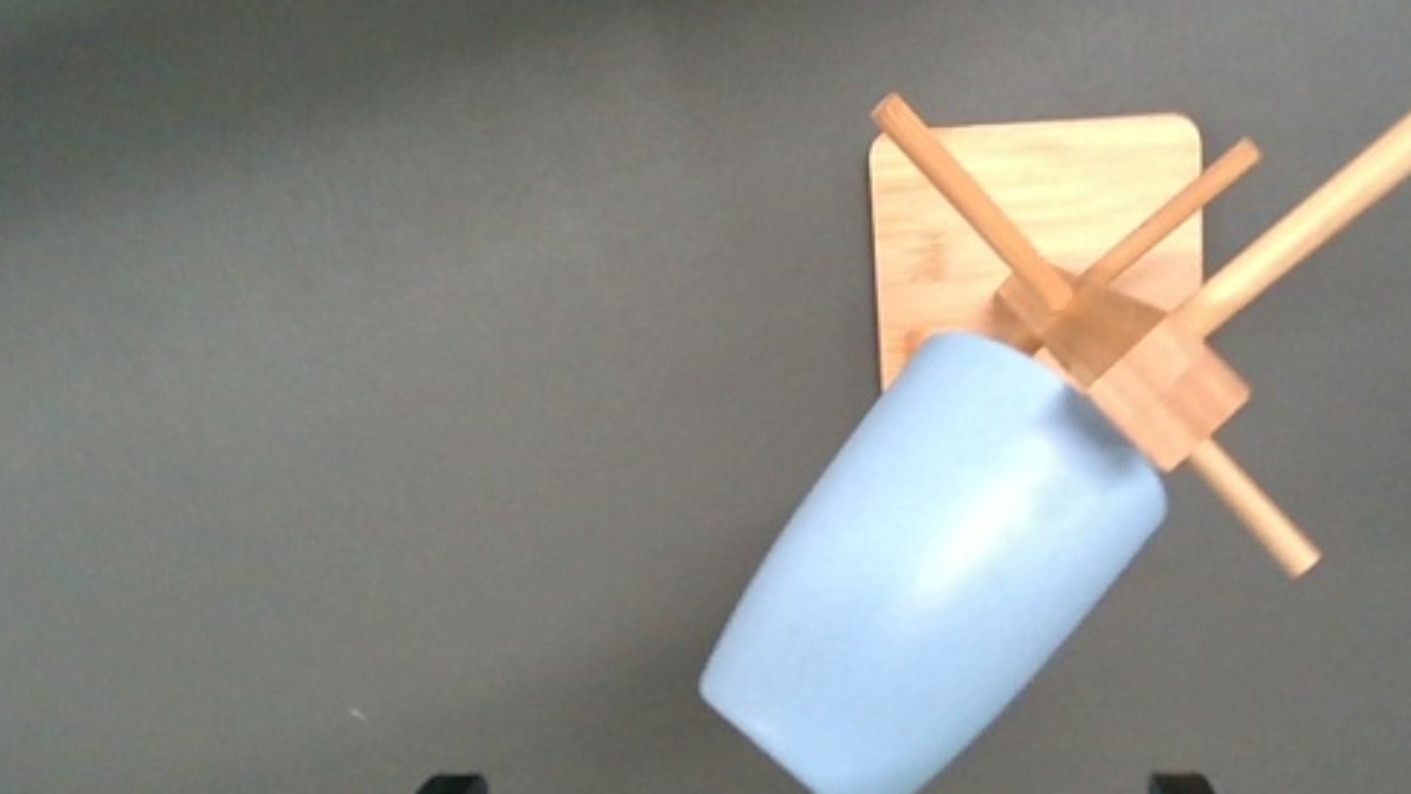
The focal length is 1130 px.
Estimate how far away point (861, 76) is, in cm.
55.8
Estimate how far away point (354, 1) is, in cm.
56.5
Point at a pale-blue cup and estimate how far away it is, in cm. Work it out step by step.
Location: (983, 508)
Opposite edges: (776, 759), (1075, 393)
Apparent size = √((1075 - 776)² + (759 - 393)²) = 473 px
Real size ≈ 10.5 cm
Distance = focal length × real size / apparent size = 1130 × 10.5 / 473 = 25.1 cm
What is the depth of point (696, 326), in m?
0.581
